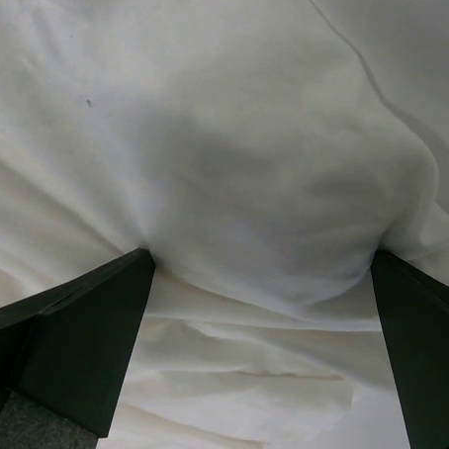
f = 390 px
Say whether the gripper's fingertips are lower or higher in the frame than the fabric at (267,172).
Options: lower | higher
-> lower
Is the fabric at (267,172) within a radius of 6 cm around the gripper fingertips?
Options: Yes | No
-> Yes
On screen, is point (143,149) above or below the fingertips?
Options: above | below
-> above
